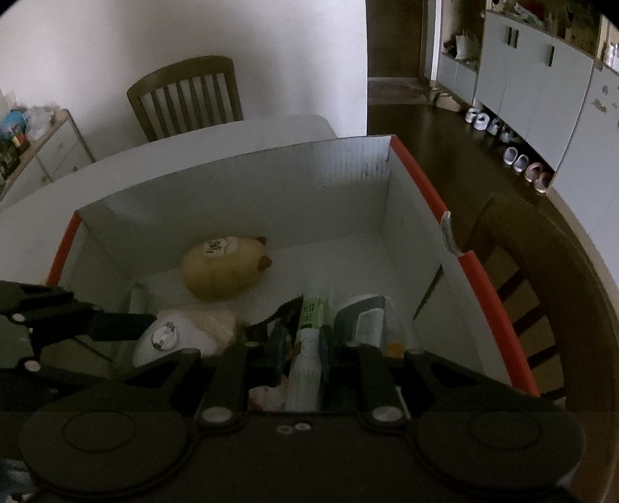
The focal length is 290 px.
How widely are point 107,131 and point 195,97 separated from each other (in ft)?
1.504

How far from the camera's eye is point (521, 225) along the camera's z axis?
259mm

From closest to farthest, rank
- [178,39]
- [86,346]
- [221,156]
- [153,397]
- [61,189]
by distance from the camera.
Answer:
[153,397], [86,346], [221,156], [61,189], [178,39]

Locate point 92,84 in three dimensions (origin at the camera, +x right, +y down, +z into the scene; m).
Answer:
(-0.868, -0.739, 0.760)

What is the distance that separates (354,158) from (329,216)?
0.205ft

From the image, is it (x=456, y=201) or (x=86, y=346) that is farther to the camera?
(x=456, y=201)

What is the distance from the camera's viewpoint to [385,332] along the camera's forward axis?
160 mm

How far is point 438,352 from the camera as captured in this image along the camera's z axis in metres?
0.174

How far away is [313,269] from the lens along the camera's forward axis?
0.262 m

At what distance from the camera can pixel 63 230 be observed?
0.354 meters

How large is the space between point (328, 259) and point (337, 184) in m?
0.072

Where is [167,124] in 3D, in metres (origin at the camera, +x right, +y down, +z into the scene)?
(-0.567, -0.583, 1.002)

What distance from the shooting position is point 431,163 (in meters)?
1.536

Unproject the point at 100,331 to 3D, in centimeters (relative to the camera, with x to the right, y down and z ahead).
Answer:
(-12.1, 4.0, 13.7)

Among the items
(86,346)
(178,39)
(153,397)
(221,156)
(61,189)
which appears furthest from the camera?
(178,39)

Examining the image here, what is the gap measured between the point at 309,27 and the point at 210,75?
40.8 centimetres

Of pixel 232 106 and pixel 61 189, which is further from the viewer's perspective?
pixel 232 106

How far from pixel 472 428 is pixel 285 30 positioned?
1156 mm

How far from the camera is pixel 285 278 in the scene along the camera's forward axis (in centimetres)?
25.9

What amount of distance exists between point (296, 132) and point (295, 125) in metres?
0.027

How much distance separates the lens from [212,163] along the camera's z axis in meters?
0.194

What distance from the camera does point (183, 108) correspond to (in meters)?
0.960

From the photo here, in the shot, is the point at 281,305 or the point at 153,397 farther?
the point at 281,305
